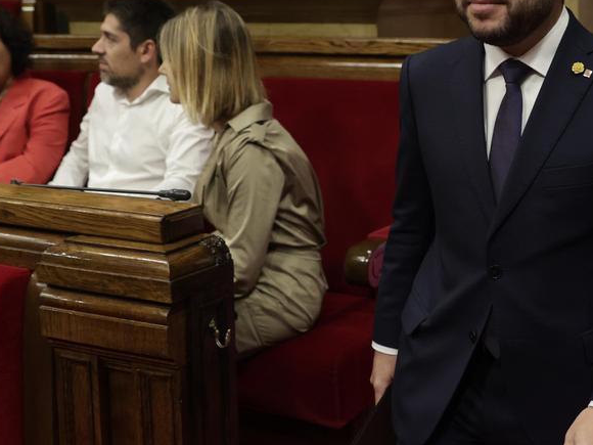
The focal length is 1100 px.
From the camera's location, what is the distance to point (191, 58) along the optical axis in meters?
2.88

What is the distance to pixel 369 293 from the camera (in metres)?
3.11

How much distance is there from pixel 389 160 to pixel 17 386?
5.35 ft

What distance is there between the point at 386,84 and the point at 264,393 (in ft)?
3.54

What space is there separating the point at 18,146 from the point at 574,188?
8.56 ft

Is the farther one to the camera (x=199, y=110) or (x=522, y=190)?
(x=199, y=110)

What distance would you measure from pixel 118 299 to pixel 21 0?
343 cm

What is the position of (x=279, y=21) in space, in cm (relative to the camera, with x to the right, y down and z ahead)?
(-6, -76, 418)

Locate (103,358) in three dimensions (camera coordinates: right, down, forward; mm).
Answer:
(-315, 223, 1846)

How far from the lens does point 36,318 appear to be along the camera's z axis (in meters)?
1.92

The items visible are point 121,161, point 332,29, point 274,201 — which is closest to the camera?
point 274,201

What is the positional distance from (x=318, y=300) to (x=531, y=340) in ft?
4.17

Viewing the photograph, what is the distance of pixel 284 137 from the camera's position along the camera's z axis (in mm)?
2787

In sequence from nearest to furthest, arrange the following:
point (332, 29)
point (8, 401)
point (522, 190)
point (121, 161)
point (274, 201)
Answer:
point (522, 190) → point (8, 401) → point (274, 201) → point (121, 161) → point (332, 29)

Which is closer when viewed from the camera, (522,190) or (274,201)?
(522,190)

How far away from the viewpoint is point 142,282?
69.5 inches

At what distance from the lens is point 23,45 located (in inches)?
154

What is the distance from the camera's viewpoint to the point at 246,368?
279 cm

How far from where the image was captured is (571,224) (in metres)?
1.61

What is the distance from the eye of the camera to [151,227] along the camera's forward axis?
5.89 feet

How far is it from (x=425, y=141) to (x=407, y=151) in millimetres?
77

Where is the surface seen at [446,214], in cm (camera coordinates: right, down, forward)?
(24, -1, 173)

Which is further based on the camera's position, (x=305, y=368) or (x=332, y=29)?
(x=332, y=29)
